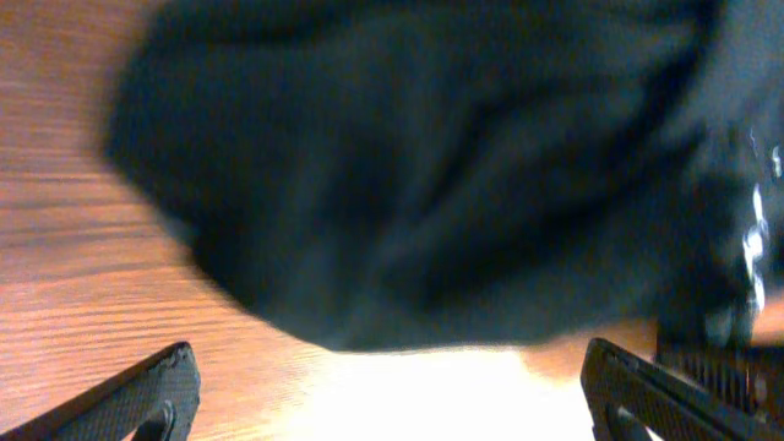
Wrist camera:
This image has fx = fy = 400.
- If the hand keeps moving straight where it points, how far until the fingertips are level with the large plain black fabric garment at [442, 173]?
Options: 2 inches | 6 inches | 3 inches
- 3 inches
- From the wrist camera view, is the large plain black fabric garment on the gripper's left side?
Options: Yes | No
- No
